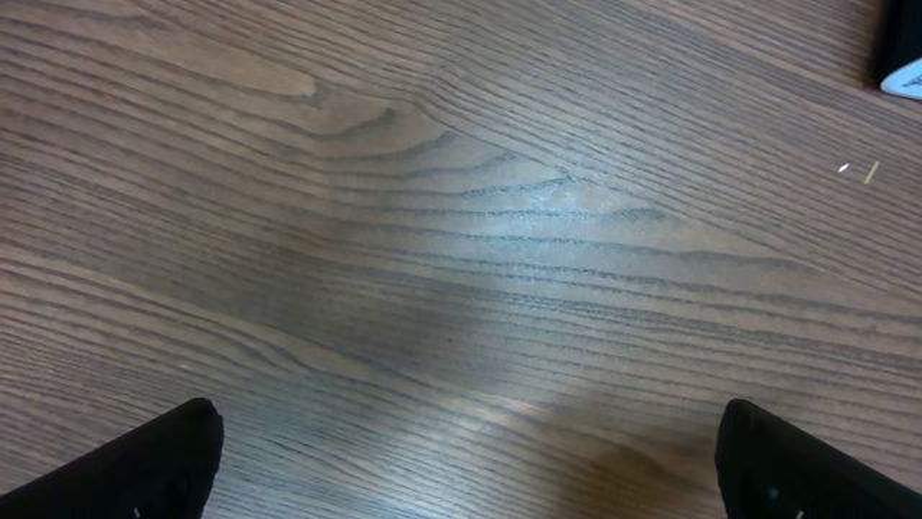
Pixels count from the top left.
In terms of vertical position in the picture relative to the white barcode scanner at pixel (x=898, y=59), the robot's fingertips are further down.
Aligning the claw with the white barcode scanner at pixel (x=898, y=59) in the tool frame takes 21.8 centimeters to the right and 6.0 centimeters up.
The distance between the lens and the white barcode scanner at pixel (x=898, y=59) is 23.2 centimeters.
